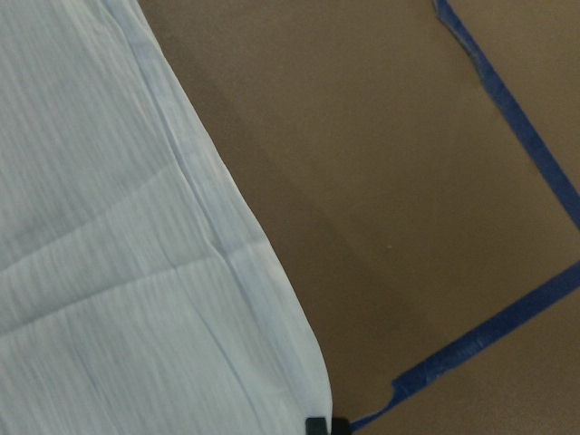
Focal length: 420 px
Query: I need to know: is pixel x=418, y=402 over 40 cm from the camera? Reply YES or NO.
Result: NO
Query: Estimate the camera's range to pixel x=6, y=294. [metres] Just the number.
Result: 0.187
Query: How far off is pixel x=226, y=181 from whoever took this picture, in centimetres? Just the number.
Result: 19.0
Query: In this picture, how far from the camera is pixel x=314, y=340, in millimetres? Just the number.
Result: 170
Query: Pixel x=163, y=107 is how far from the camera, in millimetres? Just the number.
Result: 201
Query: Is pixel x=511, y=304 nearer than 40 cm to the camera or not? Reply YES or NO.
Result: YES
